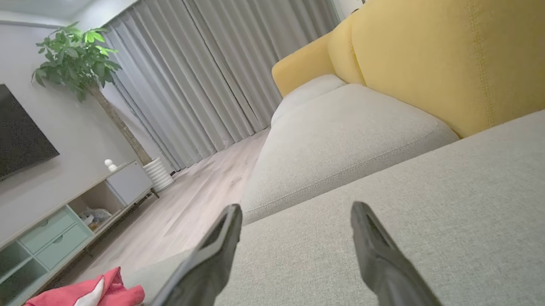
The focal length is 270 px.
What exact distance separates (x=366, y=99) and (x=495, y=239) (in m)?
0.833

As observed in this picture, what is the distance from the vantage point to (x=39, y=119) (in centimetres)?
267.6

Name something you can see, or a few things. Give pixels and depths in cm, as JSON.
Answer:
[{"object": "cabinet", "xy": [34, 229], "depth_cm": 189.8}]

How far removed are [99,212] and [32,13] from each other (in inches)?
93.90

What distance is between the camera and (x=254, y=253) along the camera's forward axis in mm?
372

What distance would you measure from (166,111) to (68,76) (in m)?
1.147

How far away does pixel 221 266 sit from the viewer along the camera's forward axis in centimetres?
8.0

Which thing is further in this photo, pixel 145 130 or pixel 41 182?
pixel 145 130

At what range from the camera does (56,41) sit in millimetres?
2988

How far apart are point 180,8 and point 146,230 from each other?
2.718 metres

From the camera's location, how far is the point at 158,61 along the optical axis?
3762 millimetres

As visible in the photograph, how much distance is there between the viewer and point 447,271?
202mm

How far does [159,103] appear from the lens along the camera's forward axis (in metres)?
3.920

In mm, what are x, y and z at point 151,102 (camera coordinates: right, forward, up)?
(-1641, 3931, 675)

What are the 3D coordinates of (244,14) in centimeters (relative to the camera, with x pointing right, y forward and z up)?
(-32.6, 351.5, 165.0)

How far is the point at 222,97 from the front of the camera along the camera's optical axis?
3.830m

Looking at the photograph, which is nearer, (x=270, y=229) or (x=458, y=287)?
(x=458, y=287)

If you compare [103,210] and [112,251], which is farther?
[103,210]
